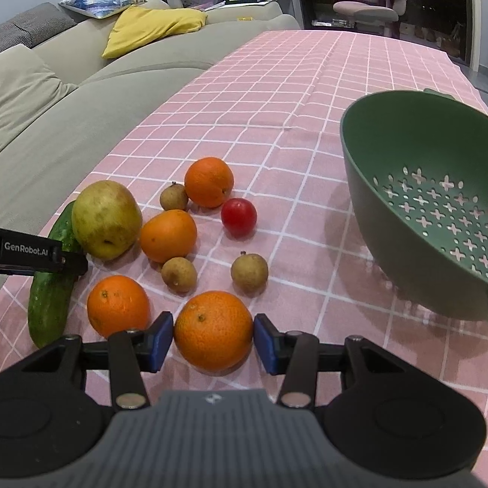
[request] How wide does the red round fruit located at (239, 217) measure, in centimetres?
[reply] 2.7 centimetres
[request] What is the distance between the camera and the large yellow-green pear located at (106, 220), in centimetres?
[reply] 19.8 centimetres
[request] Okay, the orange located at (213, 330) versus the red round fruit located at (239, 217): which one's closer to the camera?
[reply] the orange
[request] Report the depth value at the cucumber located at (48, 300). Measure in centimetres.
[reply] 17.8 centimetres
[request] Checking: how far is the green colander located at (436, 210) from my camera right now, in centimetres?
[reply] 18.9 centimetres
